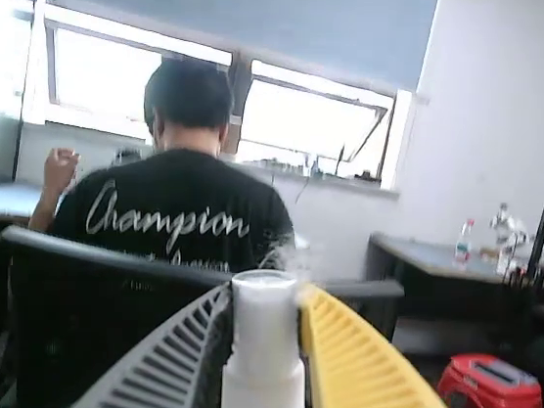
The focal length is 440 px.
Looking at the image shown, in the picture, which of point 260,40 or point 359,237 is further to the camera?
point 359,237

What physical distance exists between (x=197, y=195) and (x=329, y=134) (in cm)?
153.5

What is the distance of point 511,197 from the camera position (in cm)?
246.1

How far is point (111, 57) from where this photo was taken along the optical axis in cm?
196.7

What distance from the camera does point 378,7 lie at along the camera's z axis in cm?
200.8

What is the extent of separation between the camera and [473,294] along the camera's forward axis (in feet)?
7.246

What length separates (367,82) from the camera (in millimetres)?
2076

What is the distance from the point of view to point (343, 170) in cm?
230.9

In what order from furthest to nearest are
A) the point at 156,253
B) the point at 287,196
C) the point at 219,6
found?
the point at 287,196 → the point at 219,6 → the point at 156,253

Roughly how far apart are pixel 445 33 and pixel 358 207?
981 mm

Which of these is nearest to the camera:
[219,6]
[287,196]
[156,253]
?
[156,253]

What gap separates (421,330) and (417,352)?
126 mm

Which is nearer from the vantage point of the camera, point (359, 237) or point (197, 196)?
point (197, 196)

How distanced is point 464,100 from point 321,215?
96.1cm

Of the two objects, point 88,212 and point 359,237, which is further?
point 359,237

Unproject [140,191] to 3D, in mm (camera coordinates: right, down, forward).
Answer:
(-238, -23, 802)

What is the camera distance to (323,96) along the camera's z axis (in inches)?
86.47

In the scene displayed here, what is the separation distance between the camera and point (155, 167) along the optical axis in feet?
2.707

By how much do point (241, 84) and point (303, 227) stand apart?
0.801 m

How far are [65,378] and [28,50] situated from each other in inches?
66.44

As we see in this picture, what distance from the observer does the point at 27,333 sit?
1.791ft

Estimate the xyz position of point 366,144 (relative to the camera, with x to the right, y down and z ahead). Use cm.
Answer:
(49.5, -31.3, 230.1)

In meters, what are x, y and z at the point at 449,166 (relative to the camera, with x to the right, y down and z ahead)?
(0.958, -0.201, 2.369)
